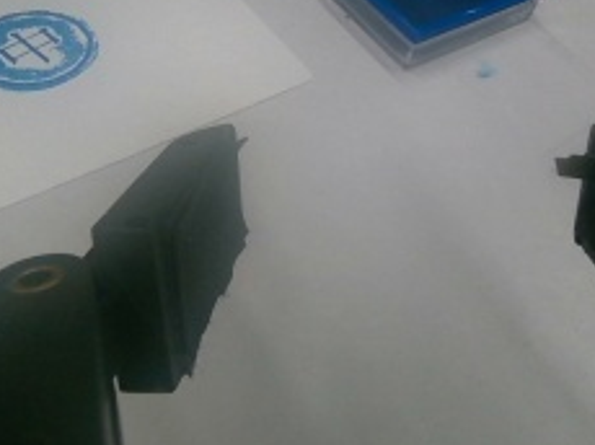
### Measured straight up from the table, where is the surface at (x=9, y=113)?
approx. 0.0 in

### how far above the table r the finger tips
approx. 2.7 in

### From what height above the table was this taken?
approx. 6.1 in

